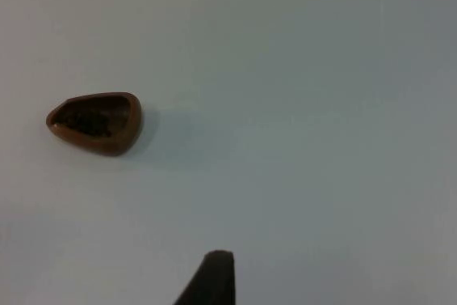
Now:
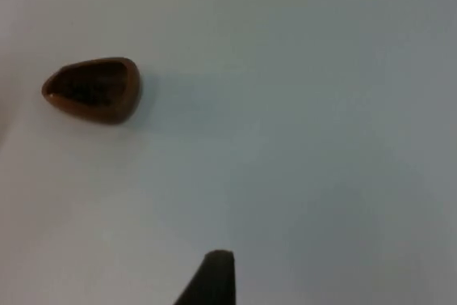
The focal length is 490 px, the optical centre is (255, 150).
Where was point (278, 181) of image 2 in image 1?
[271, 215]
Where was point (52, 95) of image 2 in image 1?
[56, 125]
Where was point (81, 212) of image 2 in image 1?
[77, 238]
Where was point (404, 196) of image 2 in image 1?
[393, 234]
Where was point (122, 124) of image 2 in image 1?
[122, 156]
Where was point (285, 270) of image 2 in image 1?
[275, 302]
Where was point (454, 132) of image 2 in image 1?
[442, 175]
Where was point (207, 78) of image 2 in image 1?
[206, 115]
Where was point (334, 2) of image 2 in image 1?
[329, 51]
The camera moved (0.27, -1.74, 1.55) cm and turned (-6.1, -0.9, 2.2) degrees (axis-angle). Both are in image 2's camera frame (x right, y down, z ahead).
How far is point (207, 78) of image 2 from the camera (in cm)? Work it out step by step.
In image 1: (206, 115)
Lens distortion: small
Corrected for the turn = (206, 115) rotated by (6.1, 0.9, -2.2) degrees = (211, 64)
Shift in y = 64 − 78 = -14 px
Pixels from centre = 64 − 150 = -86 px
Depth = (focal length × move down − pixels from centre × move ahead) / shift = (490 × (-1.74) − (-86) × 1.55) / (-14) = (-852.6 − (-133.3)) / (-14) = -719.3 / (-14) = 51.4 cm
